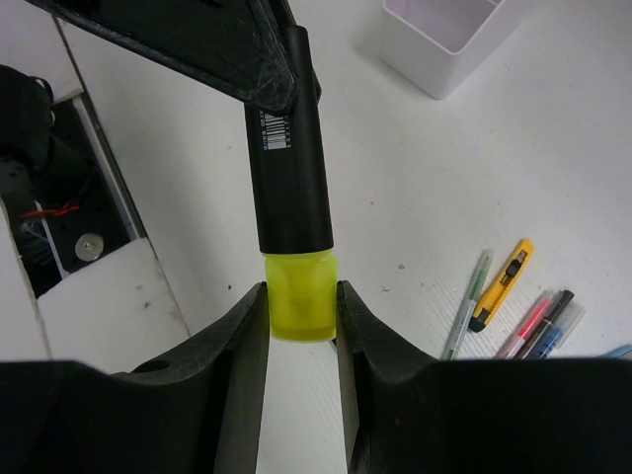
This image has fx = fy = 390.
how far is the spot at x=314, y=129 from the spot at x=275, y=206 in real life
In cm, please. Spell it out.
Three centimetres
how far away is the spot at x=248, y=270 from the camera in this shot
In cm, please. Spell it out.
Thirty-eight centimetres
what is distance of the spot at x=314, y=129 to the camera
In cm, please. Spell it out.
Thirteen centimetres
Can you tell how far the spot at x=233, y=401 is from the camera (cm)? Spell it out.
Eight centimetres
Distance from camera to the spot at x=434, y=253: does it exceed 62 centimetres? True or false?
False
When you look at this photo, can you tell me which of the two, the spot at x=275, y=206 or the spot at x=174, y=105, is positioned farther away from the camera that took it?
The spot at x=174, y=105
